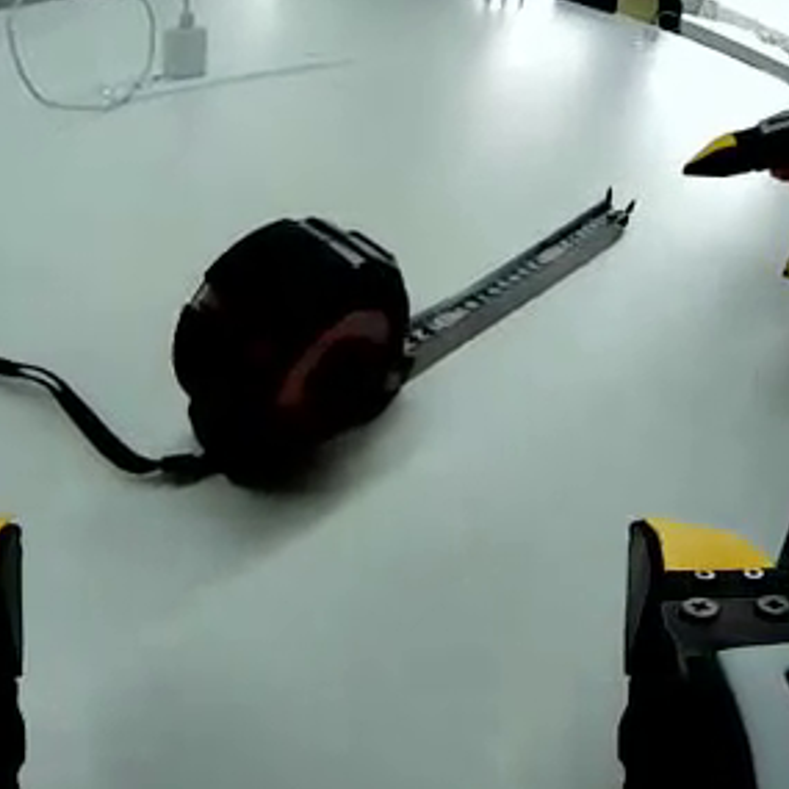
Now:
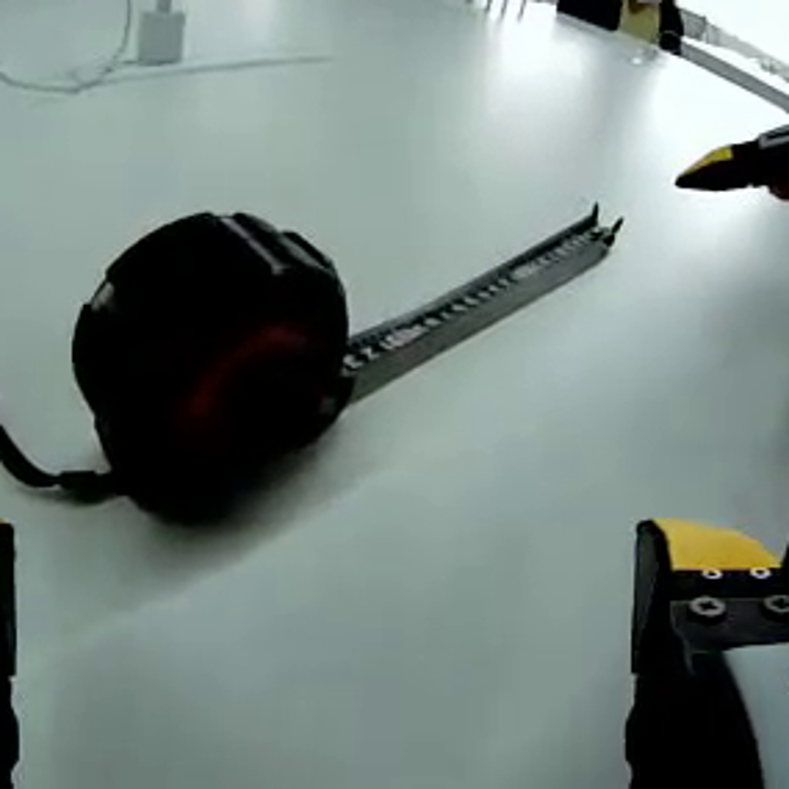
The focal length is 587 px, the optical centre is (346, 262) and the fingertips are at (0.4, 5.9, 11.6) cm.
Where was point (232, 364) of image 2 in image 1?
[318, 349]
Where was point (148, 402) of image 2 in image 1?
[245, 388]
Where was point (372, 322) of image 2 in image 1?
[421, 307]
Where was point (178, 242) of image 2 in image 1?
[268, 245]
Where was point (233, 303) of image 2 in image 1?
[320, 295]
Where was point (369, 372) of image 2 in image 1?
[421, 352]
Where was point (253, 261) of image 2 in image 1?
[335, 258]
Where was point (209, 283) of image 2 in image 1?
[298, 279]
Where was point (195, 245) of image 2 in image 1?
[283, 247]
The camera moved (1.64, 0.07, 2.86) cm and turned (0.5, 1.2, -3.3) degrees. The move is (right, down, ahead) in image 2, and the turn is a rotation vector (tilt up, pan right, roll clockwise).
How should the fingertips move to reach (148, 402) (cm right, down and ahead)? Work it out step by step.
Match in image 1: (245, 388)
Lens distortion: too large to triangulate
Estimated depth: about 14.3 cm
Right of the camera: about -5.1 cm
Down from the camera: about 3.6 cm
From the fingertips = (right, down, depth) - fingertips = (-5.1, 3.6, 14.3) - (0.4, 5.9, 11.6) = (-5.5, -2.3, 2.7) cm
If I closed now, would that point be between the fingertips? no
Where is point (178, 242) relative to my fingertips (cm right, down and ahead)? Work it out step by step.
Match in image 1: (268, 245)
Lens distortion: small
With the camera's turn undone = (268, 245) rotated by (-0.5, -1.2, 3.3) degrees = (256, 245)
Parallax in x = 256 - 178 = 78 px
Pixels from centre = 256 - 346 = -90 px
Depth = (focal length * move right - pixels from centre * move ahead) / parallax = (587 * 1.64 - (-90) * 2.86) / 78 = (962.68 - (-257.4)) / 78 = 1220.08 / 78 = 15.6 cm
Right of the camera: about -4.6 cm
Down from the camera: about -0.6 cm
From the fingertips = (right, down, depth) - fingertips = (-4.6, -0.6, 15.6) - (0.4, 5.9, 11.6) = (-5.0, -6.5, 4.0) cm
If I closed now, would that point be between the fingertips? no
